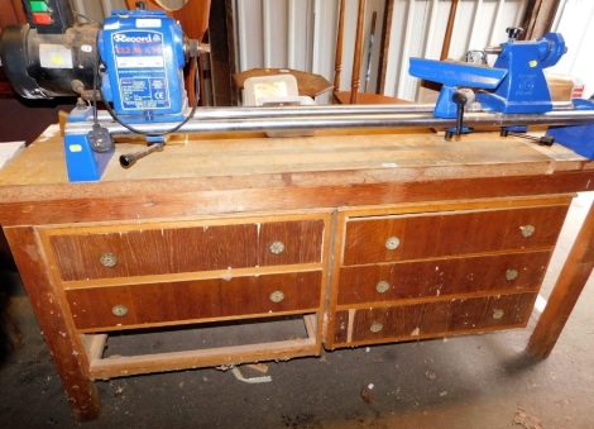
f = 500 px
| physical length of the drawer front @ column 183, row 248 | 0.7 m. |
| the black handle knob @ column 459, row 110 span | 0.1 m. |
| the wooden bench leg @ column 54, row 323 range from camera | 1.4 m. |
